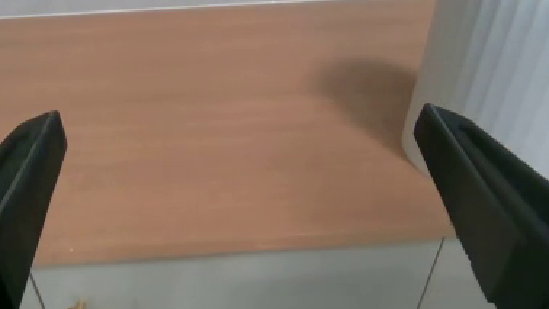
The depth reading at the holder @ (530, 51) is 37.7 centimeters.
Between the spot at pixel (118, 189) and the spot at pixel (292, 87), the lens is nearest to the spot at pixel (118, 189).
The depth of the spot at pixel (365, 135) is 53.6 centimeters.
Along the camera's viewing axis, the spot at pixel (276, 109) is 56.9 centimeters out.
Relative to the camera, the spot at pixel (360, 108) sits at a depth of 58.0 centimeters.
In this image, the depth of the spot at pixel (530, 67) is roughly 38.3 centimeters.
